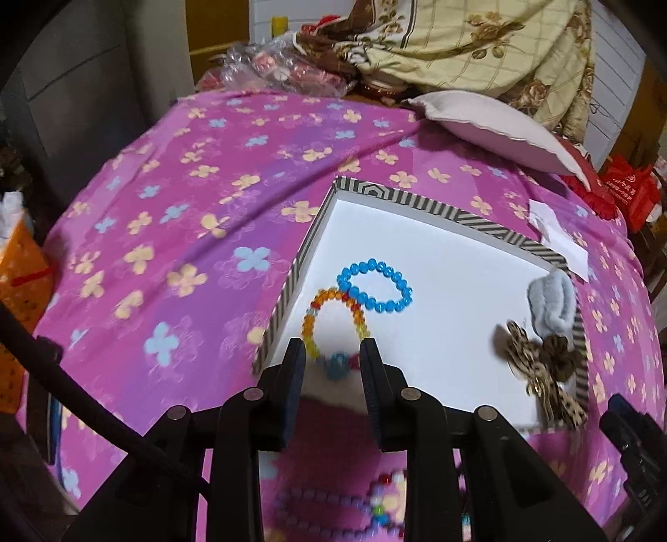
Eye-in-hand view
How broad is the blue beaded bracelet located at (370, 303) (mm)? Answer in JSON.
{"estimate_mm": 66}
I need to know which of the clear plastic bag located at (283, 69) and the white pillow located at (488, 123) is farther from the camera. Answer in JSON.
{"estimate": "clear plastic bag"}
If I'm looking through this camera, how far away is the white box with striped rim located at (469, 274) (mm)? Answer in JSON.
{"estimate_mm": 258}
